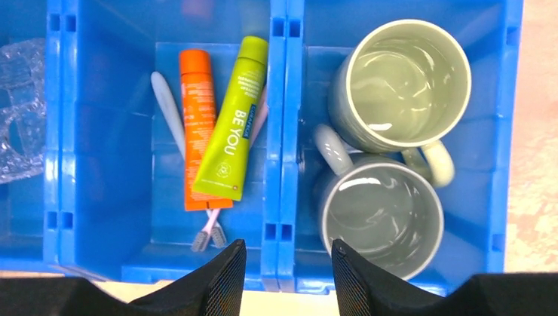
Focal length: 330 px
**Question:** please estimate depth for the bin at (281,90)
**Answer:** 21.7 centimeters

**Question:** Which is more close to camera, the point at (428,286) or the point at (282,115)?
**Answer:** the point at (282,115)

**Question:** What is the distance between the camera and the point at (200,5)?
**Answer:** 24.5 centimeters

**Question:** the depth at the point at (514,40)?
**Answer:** 20.3 centimeters

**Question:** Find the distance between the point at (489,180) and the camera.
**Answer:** 21.1 centimeters

